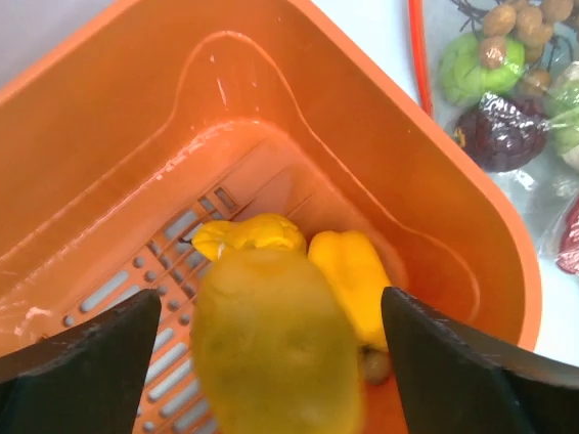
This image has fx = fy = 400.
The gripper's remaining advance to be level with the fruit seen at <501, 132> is 19 cm.
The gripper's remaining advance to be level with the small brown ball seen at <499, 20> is 25 cm.
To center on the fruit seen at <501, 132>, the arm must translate right.
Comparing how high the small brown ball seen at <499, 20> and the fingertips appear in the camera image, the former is higher.
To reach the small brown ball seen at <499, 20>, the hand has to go right.
